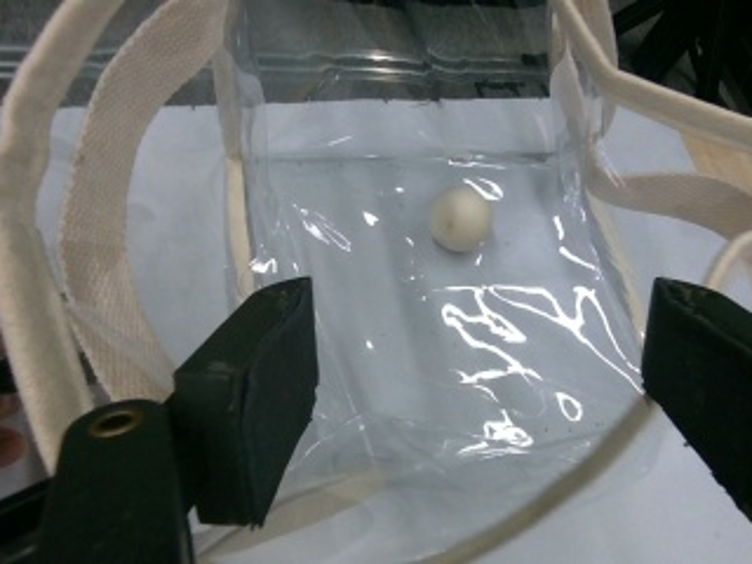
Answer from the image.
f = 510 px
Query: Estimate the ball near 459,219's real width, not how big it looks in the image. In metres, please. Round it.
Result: 0.04 metres
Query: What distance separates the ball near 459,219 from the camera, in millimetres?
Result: 337 millimetres
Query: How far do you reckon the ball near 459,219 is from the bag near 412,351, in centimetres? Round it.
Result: 10 centimetres
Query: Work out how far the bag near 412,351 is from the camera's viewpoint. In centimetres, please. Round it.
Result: 30 centimetres
